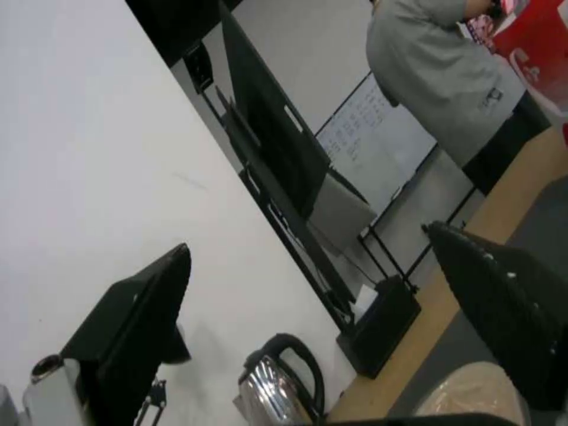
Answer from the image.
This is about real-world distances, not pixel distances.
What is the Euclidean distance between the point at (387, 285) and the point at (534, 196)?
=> 38.9 cm
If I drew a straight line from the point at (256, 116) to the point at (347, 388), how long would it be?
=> 75.7 cm
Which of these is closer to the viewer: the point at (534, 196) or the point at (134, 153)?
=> the point at (534, 196)
